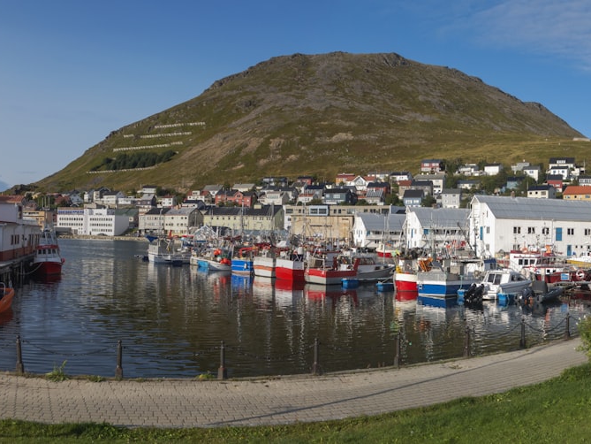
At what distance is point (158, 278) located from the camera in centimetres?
7317

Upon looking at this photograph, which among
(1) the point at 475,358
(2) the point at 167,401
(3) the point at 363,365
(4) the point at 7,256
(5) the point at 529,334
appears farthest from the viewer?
(4) the point at 7,256

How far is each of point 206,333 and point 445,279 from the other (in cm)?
2324

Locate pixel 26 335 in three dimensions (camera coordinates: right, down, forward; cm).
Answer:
(-1413, 599, 3435)

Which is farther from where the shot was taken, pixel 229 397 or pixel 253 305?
pixel 253 305

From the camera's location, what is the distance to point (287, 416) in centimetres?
1420

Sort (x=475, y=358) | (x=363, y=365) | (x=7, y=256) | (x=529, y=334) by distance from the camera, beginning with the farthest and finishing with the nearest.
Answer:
(x=7, y=256)
(x=529, y=334)
(x=363, y=365)
(x=475, y=358)

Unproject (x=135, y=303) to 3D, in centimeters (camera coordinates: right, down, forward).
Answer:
(-1215, 623, 4936)

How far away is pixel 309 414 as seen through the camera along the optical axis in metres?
14.3

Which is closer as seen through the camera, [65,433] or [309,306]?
[65,433]

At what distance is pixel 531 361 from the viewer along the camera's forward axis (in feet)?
68.1

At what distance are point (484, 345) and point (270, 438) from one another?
2157cm

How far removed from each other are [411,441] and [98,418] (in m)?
6.76

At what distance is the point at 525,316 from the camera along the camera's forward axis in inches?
1711

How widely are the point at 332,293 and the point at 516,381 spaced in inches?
1627

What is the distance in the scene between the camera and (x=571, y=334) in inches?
1287

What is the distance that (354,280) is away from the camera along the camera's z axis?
63560 mm

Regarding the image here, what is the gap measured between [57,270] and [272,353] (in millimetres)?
47502

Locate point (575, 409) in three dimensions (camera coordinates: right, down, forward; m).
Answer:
(5.31, 3.56, 12.01)

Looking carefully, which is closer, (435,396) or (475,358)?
(435,396)

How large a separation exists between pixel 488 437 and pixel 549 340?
22.9m

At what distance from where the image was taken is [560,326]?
3760cm

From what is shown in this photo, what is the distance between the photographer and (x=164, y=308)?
4699cm
